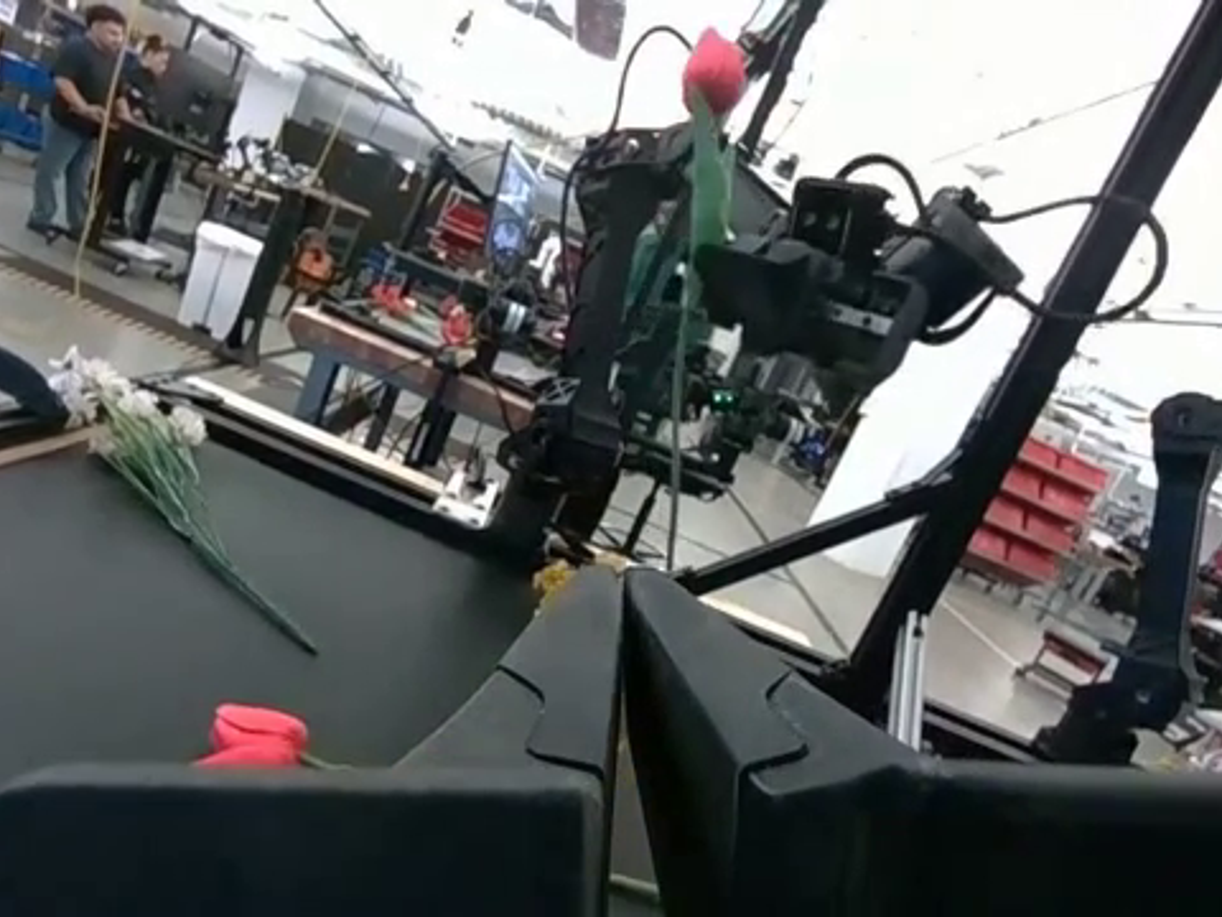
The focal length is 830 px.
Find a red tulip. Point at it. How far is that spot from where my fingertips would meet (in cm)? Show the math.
Where the fingertips would meet: at (626, 610), depth ≈ 11.0 cm
Red tulip: at (716, 75), depth ≈ 42.2 cm
Forward = object depth - fingertip depth = 42.2 - 11.0 = 31.2 cm
Right of the fingertips ≈ 7.6 cm
Down from the fingertips ≈ -22.0 cm
Total distance = sqrt(forward^2 + right^2 + down^2) = sqrt(31.2^2 + 7.6^2 + (-22.0)^2) = 38.9 cm
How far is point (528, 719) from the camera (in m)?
0.066
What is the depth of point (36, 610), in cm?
42.9
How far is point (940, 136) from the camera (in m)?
4.063
